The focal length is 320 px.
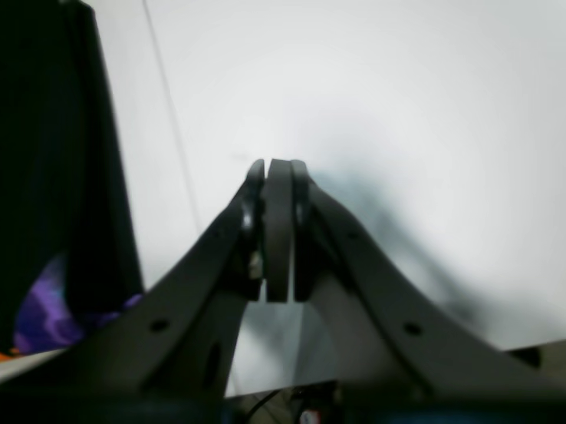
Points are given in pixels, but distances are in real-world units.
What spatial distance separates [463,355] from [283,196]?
2.23 inches

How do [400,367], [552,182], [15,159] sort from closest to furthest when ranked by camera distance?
[400,367]
[552,182]
[15,159]

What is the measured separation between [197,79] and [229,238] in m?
0.14

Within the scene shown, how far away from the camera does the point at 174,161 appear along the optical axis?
18.8 cm

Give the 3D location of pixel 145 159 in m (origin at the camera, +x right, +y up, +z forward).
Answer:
(-0.082, 0.031, 0.192)

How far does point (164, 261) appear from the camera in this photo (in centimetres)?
18.9

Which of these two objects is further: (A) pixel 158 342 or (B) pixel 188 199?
(B) pixel 188 199

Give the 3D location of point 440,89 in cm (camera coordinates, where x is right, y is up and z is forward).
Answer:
(7.6, 5.9, 15.6)

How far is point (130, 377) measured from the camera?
0.153 feet

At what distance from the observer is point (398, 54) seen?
0.525 ft

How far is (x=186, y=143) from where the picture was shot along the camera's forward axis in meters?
0.19

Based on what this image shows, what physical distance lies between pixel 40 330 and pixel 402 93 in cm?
23.9

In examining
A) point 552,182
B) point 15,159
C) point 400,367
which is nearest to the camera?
point 400,367

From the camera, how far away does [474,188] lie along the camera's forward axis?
15.3 cm

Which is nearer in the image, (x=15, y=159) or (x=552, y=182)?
(x=552, y=182)

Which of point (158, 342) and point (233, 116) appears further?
point (233, 116)

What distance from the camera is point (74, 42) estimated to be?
0.20 m

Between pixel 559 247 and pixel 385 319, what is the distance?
0.449ft

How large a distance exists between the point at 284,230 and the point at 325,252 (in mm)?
13

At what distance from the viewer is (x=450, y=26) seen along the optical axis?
0.15 m

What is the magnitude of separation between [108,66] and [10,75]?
0.07 meters

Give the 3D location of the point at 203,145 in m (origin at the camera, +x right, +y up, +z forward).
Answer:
(-0.045, 0.038, 0.183)

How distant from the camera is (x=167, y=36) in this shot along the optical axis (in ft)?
0.62
